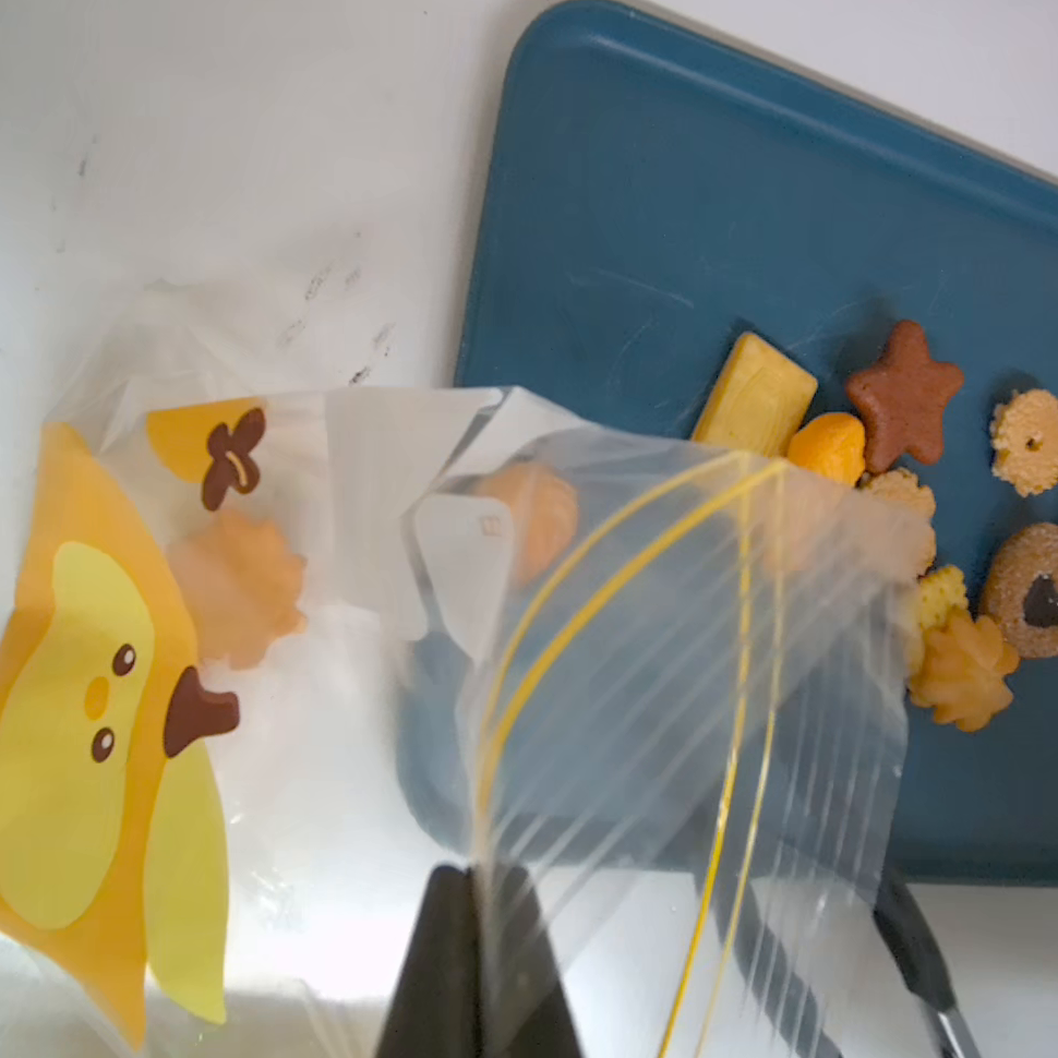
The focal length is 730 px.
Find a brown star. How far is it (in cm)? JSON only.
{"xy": [902, 394], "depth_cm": 26.6}
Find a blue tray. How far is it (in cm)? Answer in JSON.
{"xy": [706, 199], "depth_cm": 26.3}
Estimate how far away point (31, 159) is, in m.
0.20
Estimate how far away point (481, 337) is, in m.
0.24
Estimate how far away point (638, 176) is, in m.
0.26
